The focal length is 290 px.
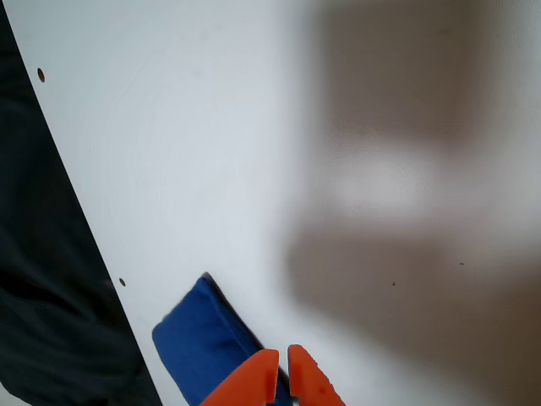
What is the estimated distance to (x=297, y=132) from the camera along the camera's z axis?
9.8 centimetres

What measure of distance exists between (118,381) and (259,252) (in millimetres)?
540

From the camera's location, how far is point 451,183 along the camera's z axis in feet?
0.261

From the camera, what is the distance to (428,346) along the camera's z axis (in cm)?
10.2

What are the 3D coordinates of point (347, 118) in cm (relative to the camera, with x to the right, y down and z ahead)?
(2.3, -2.6, 8.8)

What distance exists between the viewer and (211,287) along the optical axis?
0.521ft

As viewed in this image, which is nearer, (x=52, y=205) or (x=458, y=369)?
(x=458, y=369)

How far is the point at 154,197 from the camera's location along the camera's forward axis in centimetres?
15.9

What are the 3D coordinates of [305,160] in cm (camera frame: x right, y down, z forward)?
(1.3, -1.6, 10.0)

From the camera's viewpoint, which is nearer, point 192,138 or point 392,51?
point 392,51

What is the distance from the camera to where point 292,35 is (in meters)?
0.087

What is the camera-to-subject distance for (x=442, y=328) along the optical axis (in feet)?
0.319

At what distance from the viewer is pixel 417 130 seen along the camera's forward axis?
7.9 centimetres

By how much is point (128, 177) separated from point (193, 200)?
0.050 metres

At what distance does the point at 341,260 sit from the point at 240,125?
2.46 inches

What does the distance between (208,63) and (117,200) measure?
0.116 m

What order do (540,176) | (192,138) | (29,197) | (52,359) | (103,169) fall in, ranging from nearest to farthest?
(540,176), (192,138), (103,169), (29,197), (52,359)

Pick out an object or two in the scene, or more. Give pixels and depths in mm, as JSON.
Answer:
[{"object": "bag", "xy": [203, 337], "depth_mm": 174}]
